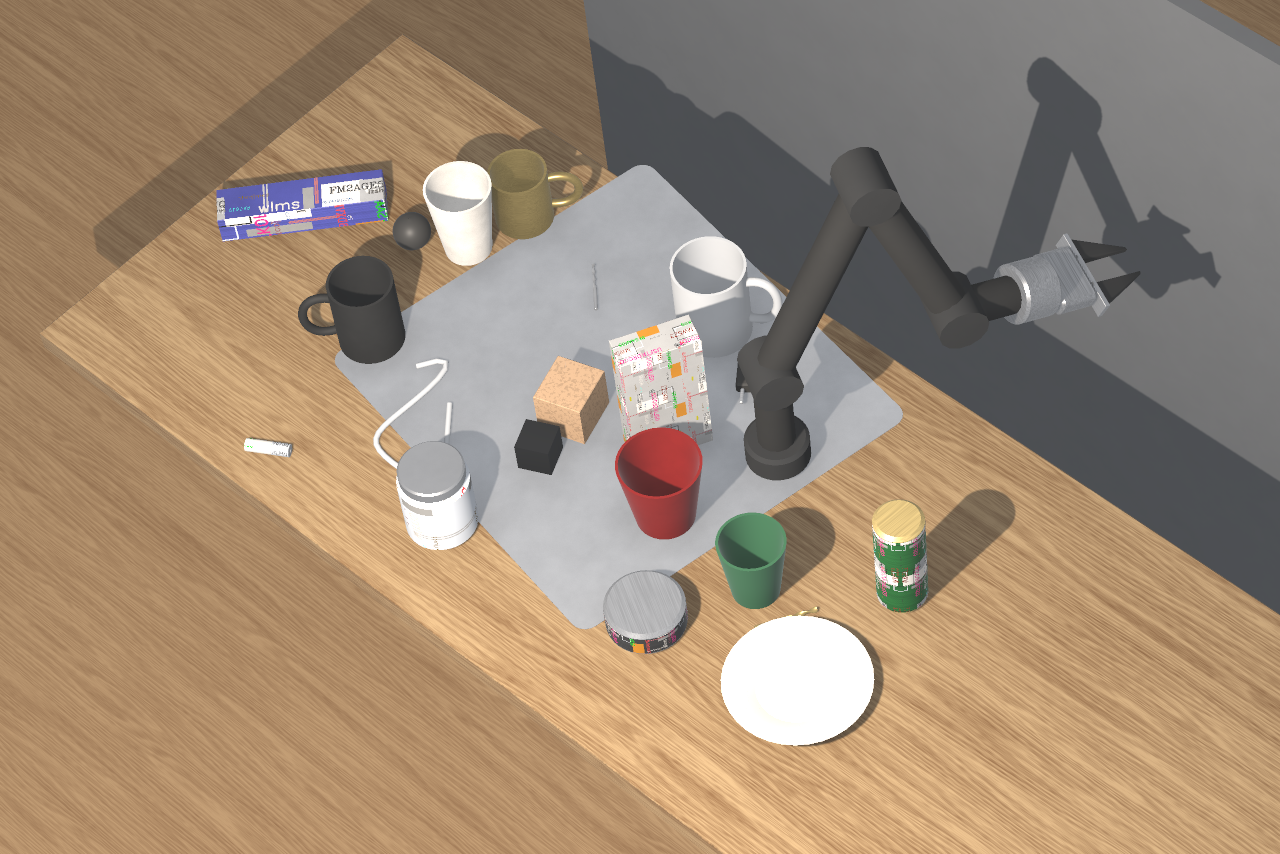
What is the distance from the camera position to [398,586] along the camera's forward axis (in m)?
3.920

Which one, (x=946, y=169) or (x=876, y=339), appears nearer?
(x=946, y=169)

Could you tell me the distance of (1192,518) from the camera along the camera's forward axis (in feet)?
14.501

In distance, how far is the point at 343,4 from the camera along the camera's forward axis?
562.1cm

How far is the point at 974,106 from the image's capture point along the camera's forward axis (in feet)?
13.674

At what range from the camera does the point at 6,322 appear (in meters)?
5.311

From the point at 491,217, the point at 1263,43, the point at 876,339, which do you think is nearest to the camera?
the point at 1263,43

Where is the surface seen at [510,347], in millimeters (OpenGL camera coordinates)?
(-141, 87, -4095)

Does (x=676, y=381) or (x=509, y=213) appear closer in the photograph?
(x=676, y=381)

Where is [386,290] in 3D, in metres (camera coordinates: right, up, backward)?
(-0.276, 0.149, -4.096)

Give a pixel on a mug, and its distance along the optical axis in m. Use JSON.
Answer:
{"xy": [717, 294], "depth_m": 3.977}

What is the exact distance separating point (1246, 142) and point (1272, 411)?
414 millimetres

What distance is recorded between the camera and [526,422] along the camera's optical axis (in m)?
3.985

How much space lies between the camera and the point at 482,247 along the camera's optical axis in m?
4.151

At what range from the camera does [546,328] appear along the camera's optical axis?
4.106m

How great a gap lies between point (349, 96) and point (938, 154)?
680 mm

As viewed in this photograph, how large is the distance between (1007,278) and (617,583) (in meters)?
0.505

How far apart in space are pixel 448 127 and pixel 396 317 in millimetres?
319
